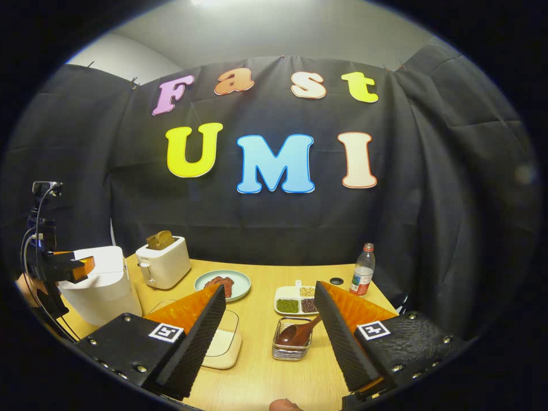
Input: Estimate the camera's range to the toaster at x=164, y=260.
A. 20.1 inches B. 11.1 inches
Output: A. 20.1 inches
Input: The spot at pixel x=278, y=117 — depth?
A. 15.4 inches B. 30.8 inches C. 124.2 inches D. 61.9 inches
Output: B. 30.8 inches
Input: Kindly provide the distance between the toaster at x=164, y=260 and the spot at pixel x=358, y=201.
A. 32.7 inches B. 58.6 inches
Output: A. 32.7 inches
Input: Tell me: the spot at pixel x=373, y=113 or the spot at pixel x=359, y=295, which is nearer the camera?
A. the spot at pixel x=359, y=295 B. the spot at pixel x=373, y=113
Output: A. the spot at pixel x=359, y=295
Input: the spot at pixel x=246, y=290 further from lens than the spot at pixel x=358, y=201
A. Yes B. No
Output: B. No
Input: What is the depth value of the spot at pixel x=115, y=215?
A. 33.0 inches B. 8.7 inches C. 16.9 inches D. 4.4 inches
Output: A. 33.0 inches
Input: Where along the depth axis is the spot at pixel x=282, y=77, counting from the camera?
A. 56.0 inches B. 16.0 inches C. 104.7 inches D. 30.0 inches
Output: D. 30.0 inches
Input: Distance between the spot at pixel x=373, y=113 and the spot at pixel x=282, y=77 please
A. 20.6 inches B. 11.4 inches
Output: A. 20.6 inches
